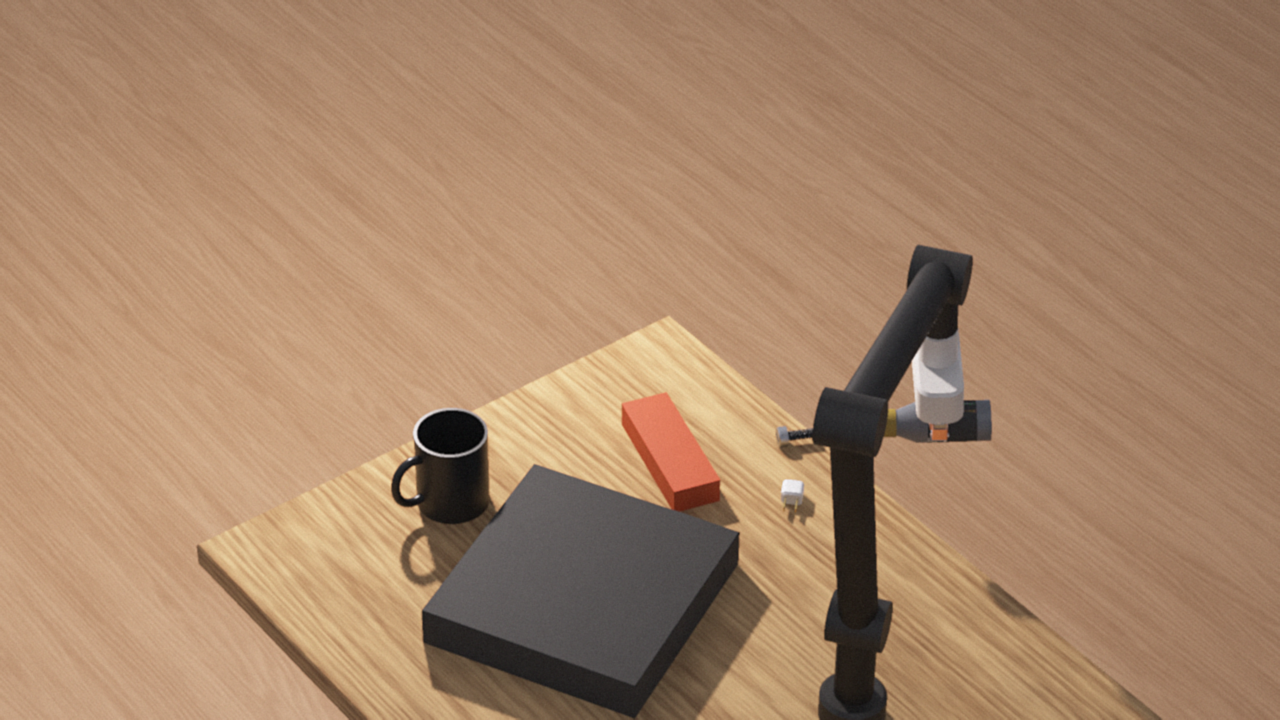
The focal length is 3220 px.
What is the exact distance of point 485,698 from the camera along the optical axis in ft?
10.629

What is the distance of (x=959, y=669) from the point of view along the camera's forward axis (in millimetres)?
3277

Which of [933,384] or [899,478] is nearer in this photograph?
[933,384]

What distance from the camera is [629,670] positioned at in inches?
126.22

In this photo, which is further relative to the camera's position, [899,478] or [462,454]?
[899,478]

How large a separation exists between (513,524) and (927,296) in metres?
0.530

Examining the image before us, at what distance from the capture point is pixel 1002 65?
17.450ft

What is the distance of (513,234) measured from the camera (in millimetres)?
4959

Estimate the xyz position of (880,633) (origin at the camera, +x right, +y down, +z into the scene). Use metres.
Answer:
(0.232, 0.264, 3.109)

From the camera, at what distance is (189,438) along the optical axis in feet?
15.060

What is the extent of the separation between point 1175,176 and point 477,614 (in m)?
2.156

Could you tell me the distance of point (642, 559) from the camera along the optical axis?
10.920 feet

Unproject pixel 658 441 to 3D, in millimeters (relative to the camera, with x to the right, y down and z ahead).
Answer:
(20, 88, 3494)

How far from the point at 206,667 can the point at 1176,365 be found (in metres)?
1.499

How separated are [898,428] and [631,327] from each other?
1448 mm

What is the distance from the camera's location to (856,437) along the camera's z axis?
2.825 m

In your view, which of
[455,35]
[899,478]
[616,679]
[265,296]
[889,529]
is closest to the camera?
[616,679]
